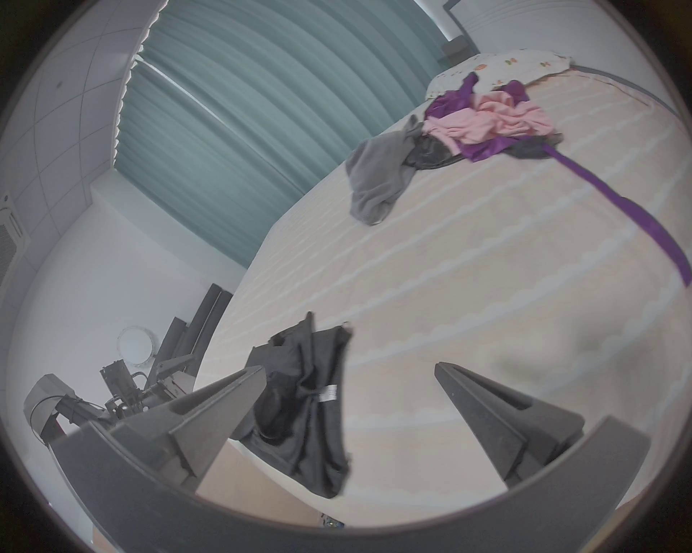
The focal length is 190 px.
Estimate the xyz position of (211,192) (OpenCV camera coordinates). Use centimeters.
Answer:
(-145.5, -92.4, 165.2)

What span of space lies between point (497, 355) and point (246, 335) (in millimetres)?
636

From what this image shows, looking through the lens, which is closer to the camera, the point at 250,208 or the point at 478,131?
the point at 478,131

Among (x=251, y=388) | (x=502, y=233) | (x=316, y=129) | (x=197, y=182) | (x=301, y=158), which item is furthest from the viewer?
(x=197, y=182)

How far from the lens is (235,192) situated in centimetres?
167.2

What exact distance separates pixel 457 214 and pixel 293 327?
1.148ft

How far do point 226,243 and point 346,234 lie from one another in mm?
2440

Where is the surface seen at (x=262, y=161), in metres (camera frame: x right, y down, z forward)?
(-0.744, -1.035, 1.425)

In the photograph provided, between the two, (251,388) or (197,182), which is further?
(197,182)

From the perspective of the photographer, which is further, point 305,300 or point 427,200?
point 305,300

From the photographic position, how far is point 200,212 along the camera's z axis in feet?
6.087

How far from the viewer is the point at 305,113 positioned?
111.5 cm

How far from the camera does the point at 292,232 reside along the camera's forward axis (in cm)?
84.7

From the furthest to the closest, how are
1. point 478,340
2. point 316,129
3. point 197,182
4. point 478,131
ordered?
1. point 197,182
2. point 316,129
3. point 478,131
4. point 478,340

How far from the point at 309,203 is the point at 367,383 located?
40.23 inches

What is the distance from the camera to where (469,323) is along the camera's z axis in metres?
0.158

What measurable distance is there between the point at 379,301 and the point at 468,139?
13.66 inches

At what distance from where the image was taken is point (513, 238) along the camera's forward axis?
0.533 ft

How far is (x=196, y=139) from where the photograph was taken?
1.195 metres

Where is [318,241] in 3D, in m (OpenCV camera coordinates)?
(-0.082, -0.106, 0.550)

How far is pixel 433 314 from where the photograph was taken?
0.630 ft

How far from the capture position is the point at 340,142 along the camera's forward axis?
1282 mm

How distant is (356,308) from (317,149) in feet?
5.045
